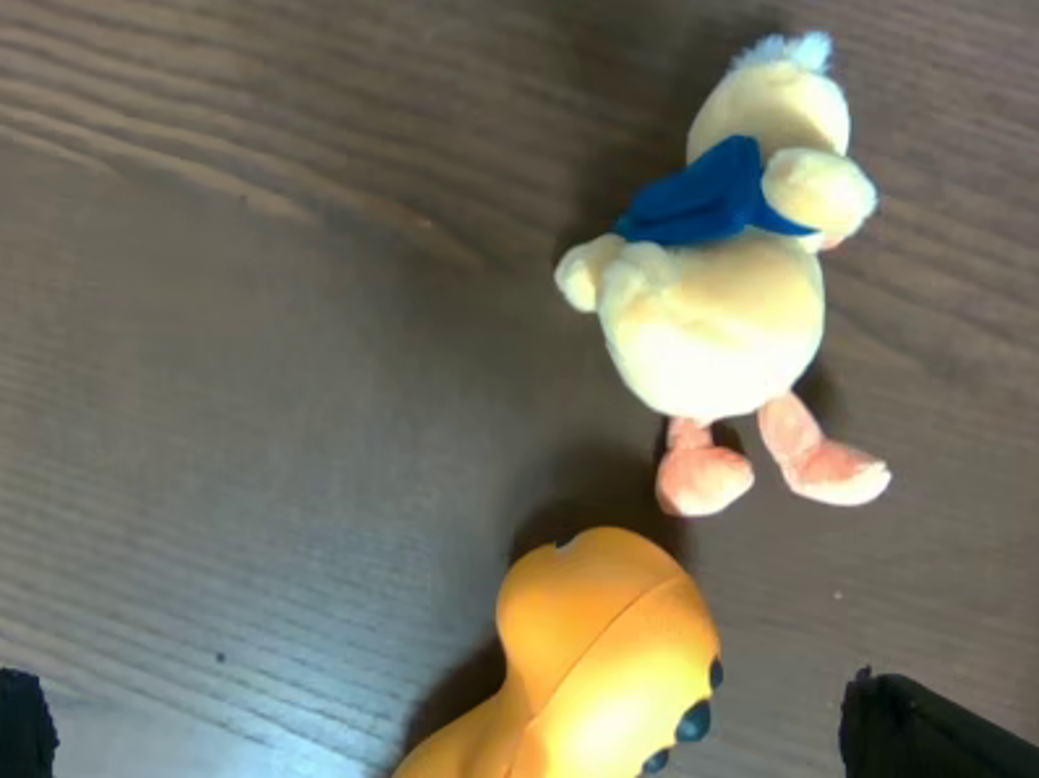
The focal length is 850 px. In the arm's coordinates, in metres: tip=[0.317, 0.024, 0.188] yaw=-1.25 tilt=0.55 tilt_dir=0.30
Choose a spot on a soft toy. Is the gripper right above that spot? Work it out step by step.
Soft toy: at (700, 288)
Spot straight below the gripper: (425, 572)
Offset right in the image ≈ 0.076 m
Offset up in the image ≈ 0.084 m
Image right, in the arm's axes = (cos(yaw), sin(yaw)) = (cos(-1.25), sin(-1.25)) = (0.315, -0.949)
Image up, in the arm's axes = (-sin(yaw), cos(yaw)) = (0.949, 0.315)
Move = offset right · image right + offset up · image up = 0.076 · (0.315, -0.949) + 0.084 · (0.949, 0.315) = (0.104, -0.046) m
New position = tip + move = (0.317, 0.024) + (0.104, -0.046) = (0.421, -0.022) m
Length of the move = √(0.104² + (-0.046)²) = 0.114 m
Lined up (within 0.02 m)? 0.114 ≥ 0.02, so no
